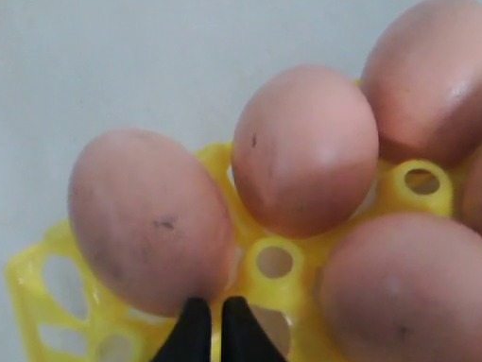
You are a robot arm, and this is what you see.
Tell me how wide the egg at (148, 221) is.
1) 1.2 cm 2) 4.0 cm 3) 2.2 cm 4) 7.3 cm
2
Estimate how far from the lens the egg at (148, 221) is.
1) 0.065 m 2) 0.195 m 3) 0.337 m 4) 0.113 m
4
